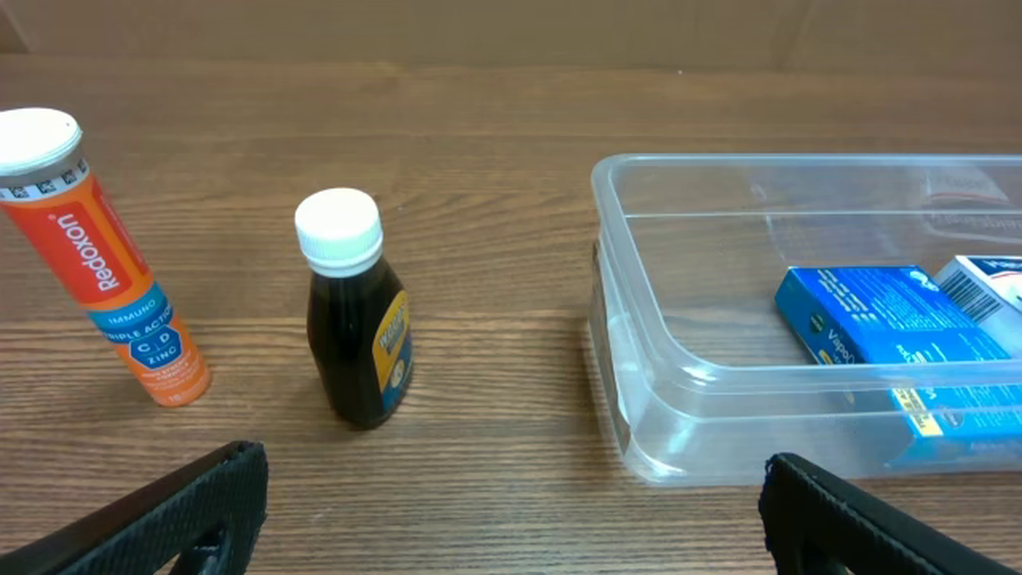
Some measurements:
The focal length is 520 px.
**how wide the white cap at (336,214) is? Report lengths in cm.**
Looks like 2.8 cm.

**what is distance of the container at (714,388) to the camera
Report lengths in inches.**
6.5 in or so.

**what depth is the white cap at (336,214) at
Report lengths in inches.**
Maybe 7.3 in.

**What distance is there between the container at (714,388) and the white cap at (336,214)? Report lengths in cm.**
About 14.1 cm.

